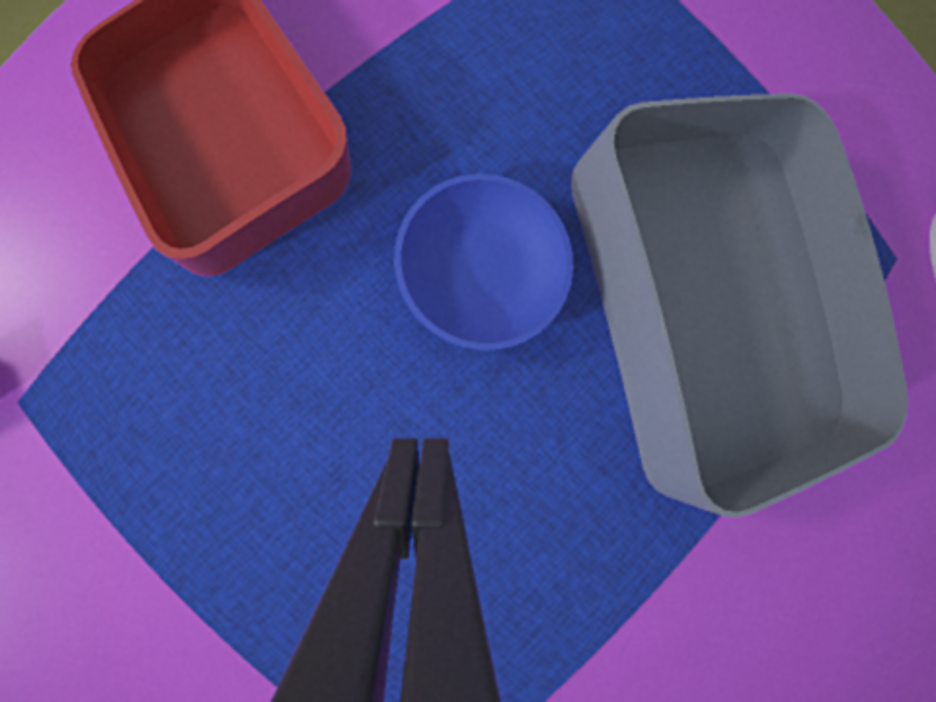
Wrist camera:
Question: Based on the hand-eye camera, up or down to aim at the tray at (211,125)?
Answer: up

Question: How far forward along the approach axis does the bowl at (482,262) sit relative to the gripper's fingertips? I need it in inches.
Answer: 7.2

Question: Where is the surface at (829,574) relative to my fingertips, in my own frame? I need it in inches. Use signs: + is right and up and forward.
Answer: +9.3, -7.4, +5.2

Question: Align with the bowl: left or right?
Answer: right

